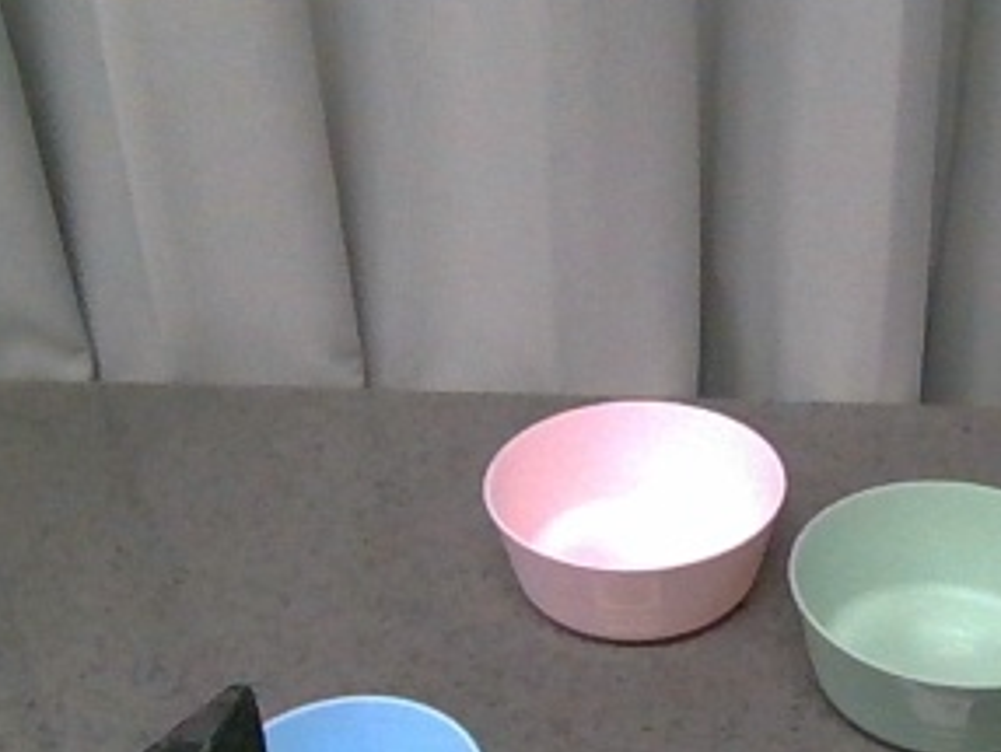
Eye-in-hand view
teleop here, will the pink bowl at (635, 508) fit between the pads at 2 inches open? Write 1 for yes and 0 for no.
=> 0
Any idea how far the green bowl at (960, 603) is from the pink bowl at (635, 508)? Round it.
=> 6 inches
